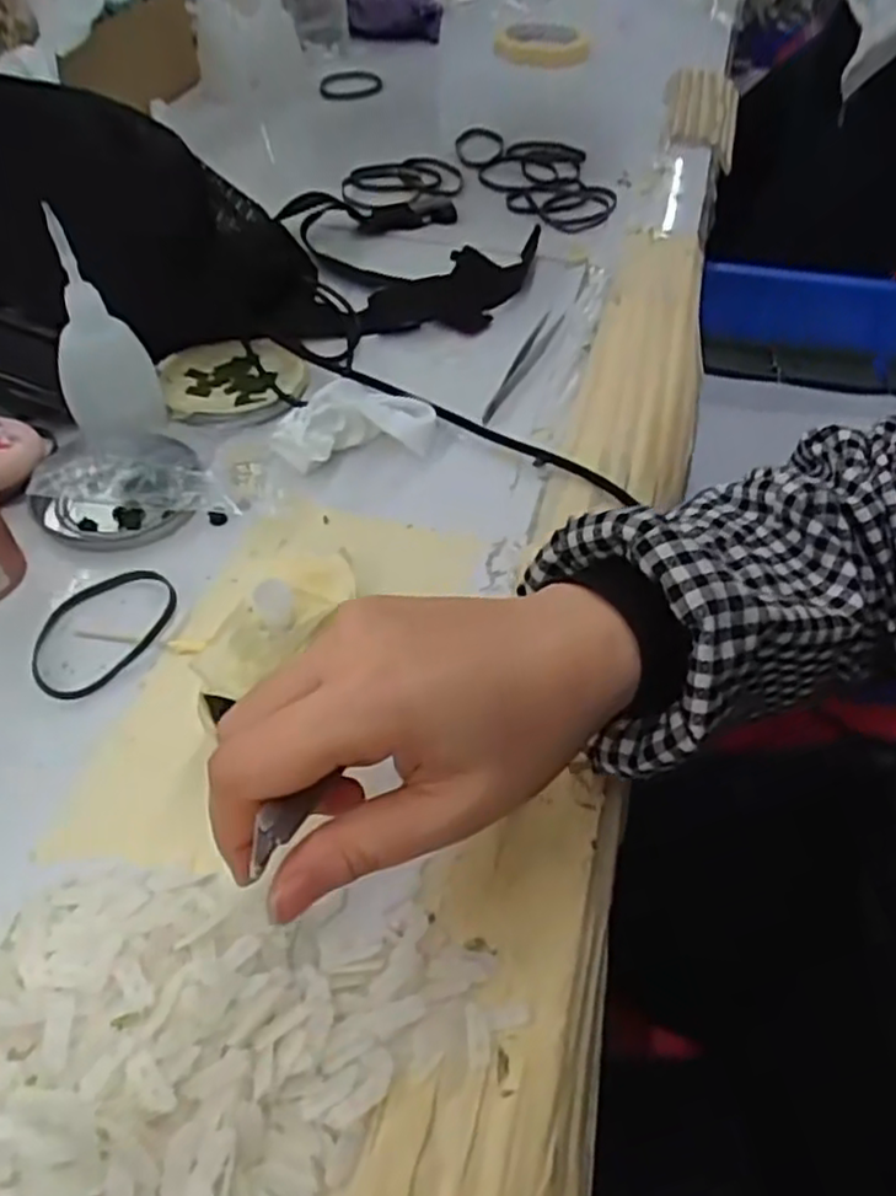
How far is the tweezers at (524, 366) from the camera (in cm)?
51.2
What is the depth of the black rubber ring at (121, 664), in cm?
36.9
